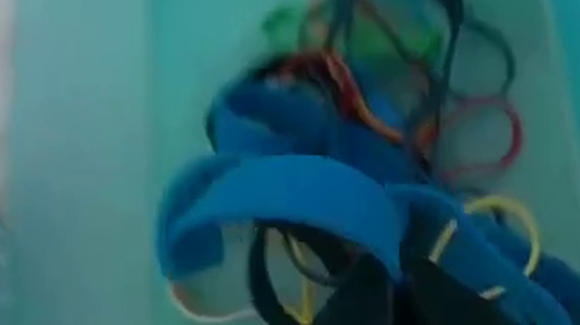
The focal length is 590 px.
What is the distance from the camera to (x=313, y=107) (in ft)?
0.674

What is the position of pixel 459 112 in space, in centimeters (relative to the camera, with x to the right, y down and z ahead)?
(6.1, -1.8, 20.8)

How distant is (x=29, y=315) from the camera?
0.246 metres

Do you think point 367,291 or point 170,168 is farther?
point 170,168

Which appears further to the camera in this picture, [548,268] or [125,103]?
[125,103]

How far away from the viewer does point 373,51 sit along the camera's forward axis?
0.214 meters

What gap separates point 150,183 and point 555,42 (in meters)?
0.165

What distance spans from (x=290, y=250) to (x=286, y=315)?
0.078 ft

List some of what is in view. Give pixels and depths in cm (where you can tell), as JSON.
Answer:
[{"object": "blue band", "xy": [291, 197]}, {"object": "bin", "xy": [74, 163], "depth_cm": 25.7}]

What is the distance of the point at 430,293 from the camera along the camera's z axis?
0.275ft

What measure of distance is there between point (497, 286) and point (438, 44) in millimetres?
95

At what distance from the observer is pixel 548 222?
19.0cm

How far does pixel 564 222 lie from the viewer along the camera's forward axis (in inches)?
7.40

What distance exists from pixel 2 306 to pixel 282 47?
15.7cm

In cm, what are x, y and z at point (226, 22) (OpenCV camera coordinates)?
(-2.6, -5.9, 25.0)

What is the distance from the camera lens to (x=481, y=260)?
15.7cm

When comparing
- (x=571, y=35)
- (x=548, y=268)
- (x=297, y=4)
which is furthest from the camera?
(x=297, y=4)

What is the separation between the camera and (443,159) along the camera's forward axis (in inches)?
8.09
